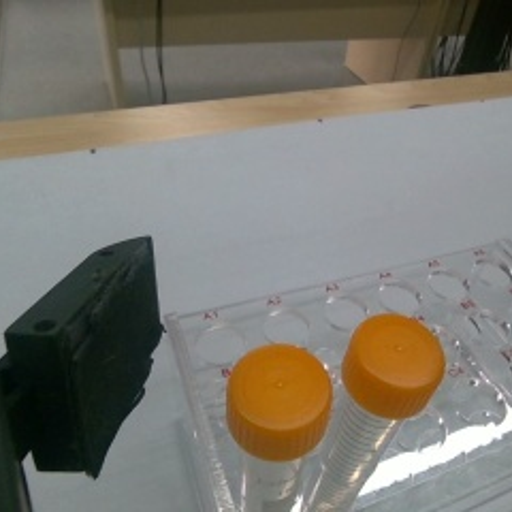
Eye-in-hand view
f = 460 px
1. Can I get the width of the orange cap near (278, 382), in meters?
Probably around 0.02 m.
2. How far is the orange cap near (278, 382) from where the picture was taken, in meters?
Approximately 0.09 m.
